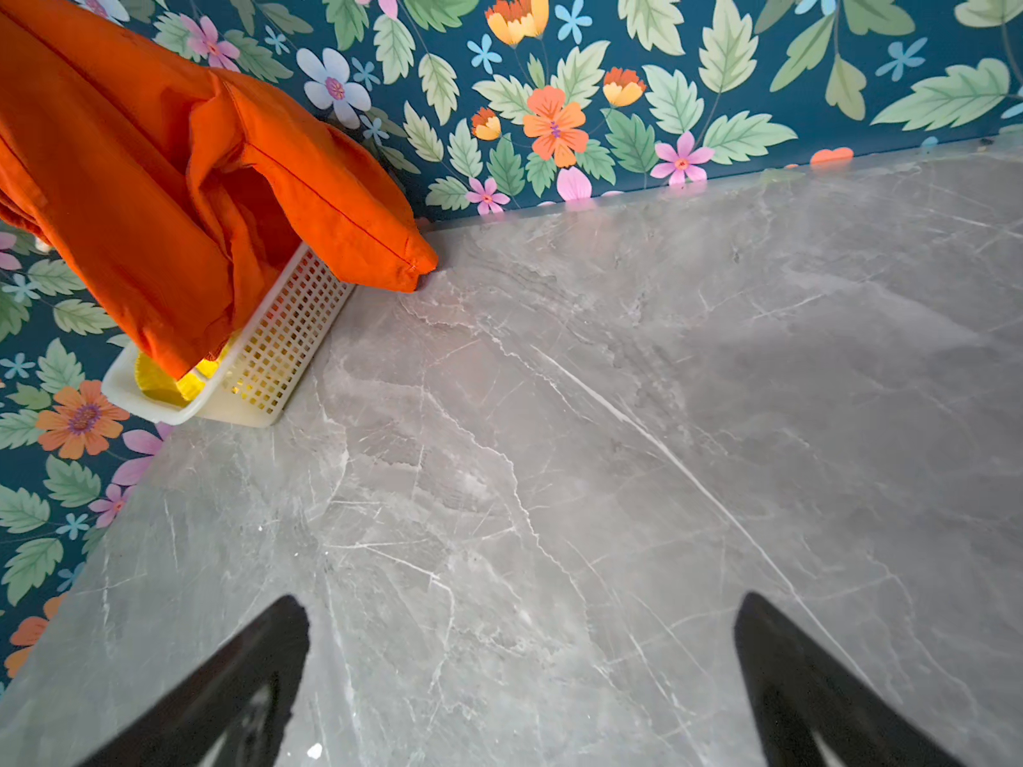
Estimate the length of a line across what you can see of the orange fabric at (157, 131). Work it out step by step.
Physical size ≈ 19.6 cm
Endpoints: (53, 245), (214, 69)
Size in the image = √((214 - 53)² + (245 - 69)²) = 239 px
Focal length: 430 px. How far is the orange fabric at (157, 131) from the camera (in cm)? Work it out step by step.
Distance from the camera = focal length · physical size / size in the image = 430 · 19.6 / 239 = 35.3 cm
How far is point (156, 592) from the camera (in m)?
0.474
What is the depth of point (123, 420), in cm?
64.7
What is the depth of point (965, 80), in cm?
32.5
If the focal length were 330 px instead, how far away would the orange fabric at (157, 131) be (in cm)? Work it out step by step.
Distance from the camera = focal length · physical size / size in the image = 330 · 19.6 / 239 = 27.1 cm
